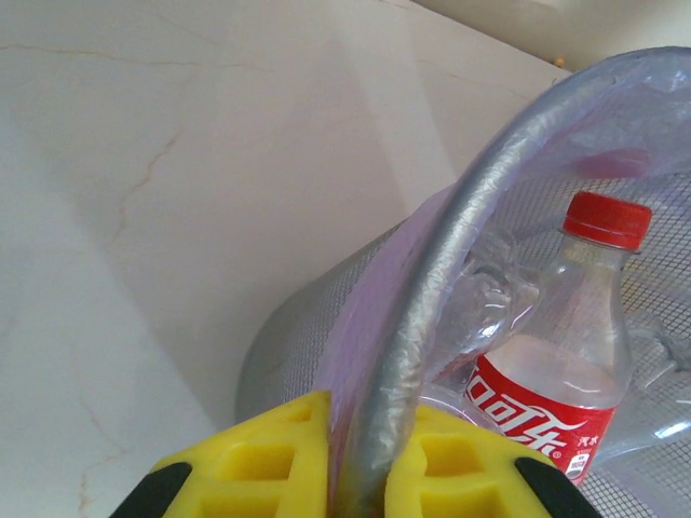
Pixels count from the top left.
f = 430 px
Query: What depth does the camera see the spot at (473, 36) at? Give it in millimeters. Number only.
Result: 478
Query: Tell me the depth offset from the pale-purple bin seen at (432, 313) to the red-capped Coca-Cola bottle seen at (561, 357). Give it in millimeters. Number only.
Result: 114
Query: depth of the spot at (100, 331)
Give it in millimeters. Number only.
Result: 291
Query: Does the spot at (651, 450) fall at a range of less than 100 mm from the camera?
Result: No
